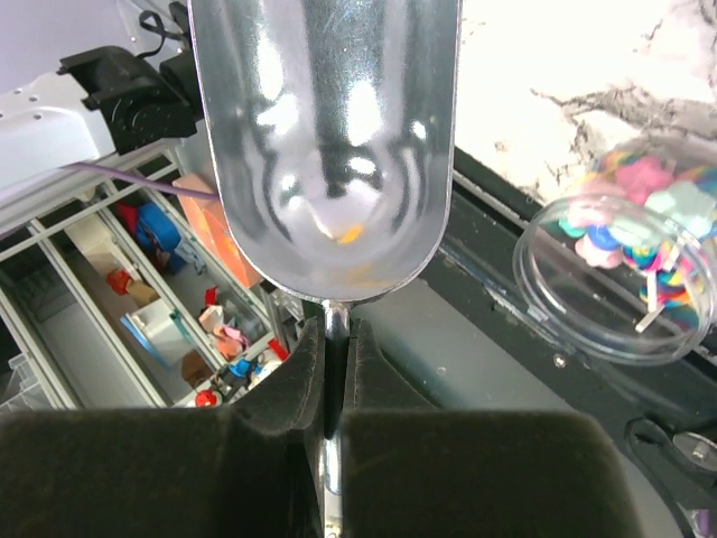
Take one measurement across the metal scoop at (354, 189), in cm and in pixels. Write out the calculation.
True size ≈ 5.9 cm
Endpoints: (219, 189), (449, 189)
Size in pixels = 449 - 219 = 230 px
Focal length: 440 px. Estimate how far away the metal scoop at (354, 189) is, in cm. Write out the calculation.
Distance = focal length · true size / size in pixels = 440 · 5.9 / 230 = 11.3 cm
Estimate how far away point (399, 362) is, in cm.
60.7
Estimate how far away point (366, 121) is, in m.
0.108
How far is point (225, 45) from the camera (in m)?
0.099
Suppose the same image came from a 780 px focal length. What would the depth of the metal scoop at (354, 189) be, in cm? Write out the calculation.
Distance = focal length · true size / size in pixels = 780 · 5.9 / 230 = 20.0 cm
